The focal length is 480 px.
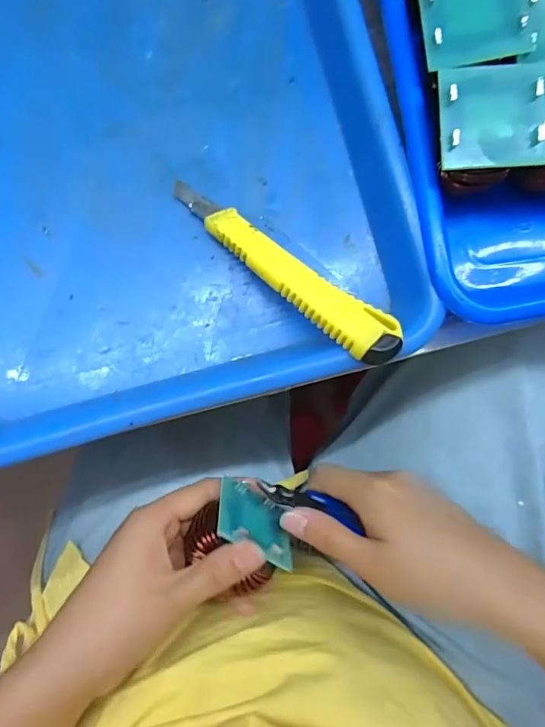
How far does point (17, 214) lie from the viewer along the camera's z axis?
239 millimetres

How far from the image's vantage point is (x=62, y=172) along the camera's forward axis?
245mm

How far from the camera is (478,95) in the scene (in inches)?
8.44

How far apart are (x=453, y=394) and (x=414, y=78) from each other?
19.4cm

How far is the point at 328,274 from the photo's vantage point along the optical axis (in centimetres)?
25.5

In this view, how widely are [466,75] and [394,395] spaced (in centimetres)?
21.9

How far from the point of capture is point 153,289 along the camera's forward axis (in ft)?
0.81

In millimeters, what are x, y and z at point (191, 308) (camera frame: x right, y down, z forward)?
(-42, -28, 245)

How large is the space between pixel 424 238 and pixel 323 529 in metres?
0.15

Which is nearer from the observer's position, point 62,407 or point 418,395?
point 62,407

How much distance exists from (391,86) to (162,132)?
11.8 cm

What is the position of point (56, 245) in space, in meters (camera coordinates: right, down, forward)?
(-0.110, -0.060, 0.242)

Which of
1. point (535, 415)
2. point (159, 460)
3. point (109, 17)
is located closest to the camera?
point (109, 17)

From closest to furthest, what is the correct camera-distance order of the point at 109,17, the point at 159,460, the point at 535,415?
the point at 109,17 < the point at 535,415 < the point at 159,460

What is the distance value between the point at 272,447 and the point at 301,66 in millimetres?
272

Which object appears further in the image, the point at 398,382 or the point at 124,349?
the point at 398,382

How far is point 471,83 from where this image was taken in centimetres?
21.4

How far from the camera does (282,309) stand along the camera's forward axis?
0.815 ft

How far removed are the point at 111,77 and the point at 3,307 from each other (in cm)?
13.4

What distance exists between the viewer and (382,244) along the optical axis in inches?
9.84

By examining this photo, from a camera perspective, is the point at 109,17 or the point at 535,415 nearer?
the point at 109,17

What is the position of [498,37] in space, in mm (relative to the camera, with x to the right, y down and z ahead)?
(103, -148, 220)

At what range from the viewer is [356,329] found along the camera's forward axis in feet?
0.71
